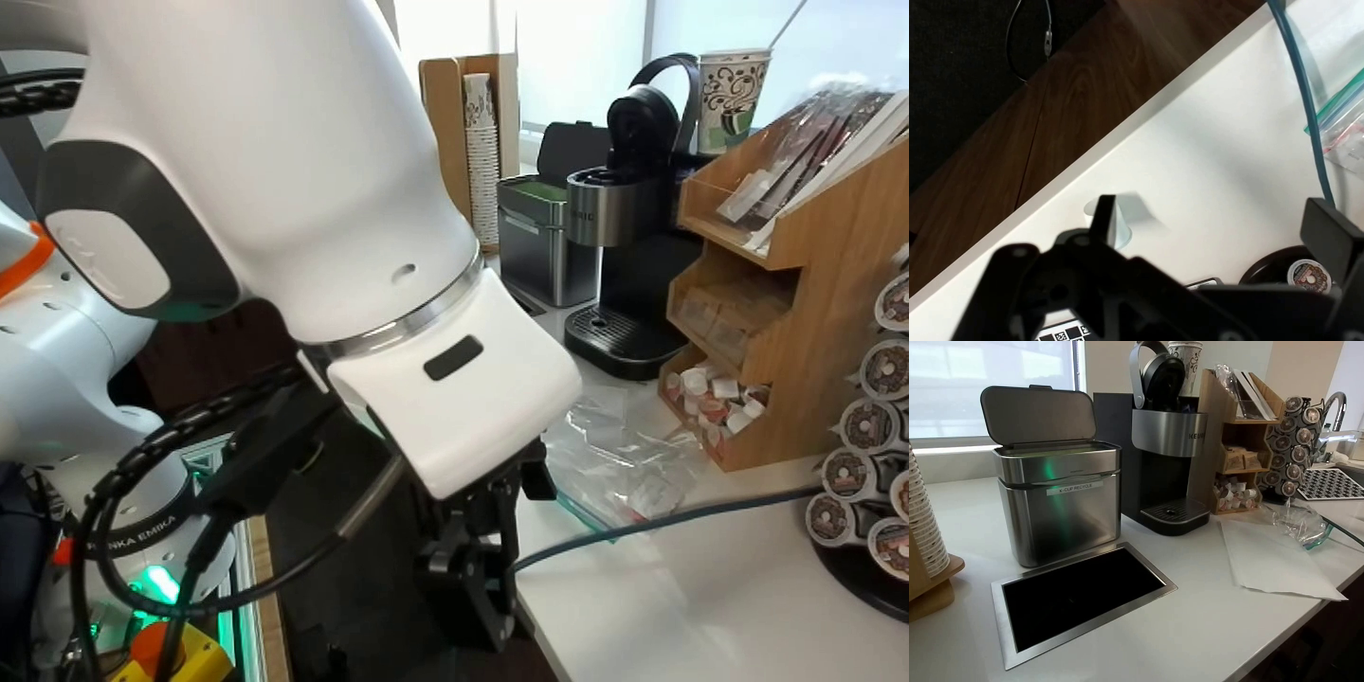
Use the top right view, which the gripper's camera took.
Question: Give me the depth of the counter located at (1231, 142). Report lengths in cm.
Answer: 36 cm

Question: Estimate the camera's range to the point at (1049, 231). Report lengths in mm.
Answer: 411 mm

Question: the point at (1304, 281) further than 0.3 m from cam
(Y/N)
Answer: Y

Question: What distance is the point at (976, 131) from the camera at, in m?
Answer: 1.22 m

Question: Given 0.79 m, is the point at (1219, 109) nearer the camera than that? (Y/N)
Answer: Y

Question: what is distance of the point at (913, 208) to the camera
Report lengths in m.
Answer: 1.05 m

